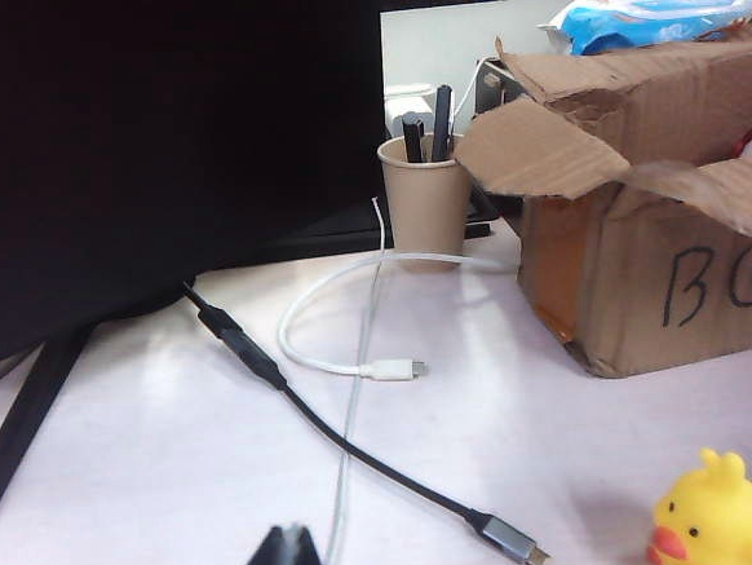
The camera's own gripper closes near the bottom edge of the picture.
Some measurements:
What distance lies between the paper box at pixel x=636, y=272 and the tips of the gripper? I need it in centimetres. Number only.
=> 26.7
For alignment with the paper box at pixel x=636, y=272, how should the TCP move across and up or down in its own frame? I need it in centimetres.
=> 15.5 right, then 5.0 down
